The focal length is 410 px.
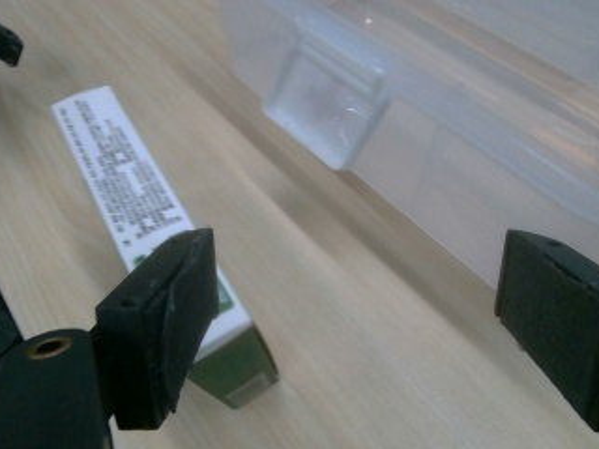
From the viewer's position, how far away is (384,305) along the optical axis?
0.746ft

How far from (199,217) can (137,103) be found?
0.125m

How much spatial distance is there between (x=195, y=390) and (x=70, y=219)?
14.2 cm

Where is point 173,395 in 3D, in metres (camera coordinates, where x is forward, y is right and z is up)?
(0.072, -0.022, -0.030)

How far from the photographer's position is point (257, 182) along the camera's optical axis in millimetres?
279

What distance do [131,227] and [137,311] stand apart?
9.3 cm

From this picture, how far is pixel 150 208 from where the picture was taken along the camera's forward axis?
0.154 meters

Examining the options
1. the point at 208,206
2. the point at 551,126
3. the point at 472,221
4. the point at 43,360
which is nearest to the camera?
the point at 43,360

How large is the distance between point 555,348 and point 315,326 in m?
0.155

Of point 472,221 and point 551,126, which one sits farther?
point 551,126

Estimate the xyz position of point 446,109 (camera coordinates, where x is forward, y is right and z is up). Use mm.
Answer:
(174, 64, 50)

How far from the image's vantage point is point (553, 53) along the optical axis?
1.085 ft

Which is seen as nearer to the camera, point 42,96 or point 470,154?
point 470,154

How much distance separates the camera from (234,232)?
0.844 ft

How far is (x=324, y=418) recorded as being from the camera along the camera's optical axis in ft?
0.650

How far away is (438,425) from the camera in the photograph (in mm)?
194

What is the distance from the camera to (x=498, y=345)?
21.3 cm

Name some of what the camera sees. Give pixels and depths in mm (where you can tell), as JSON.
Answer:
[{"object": "box", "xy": [504, 113]}, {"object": "carton", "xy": [137, 197], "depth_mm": 157}]
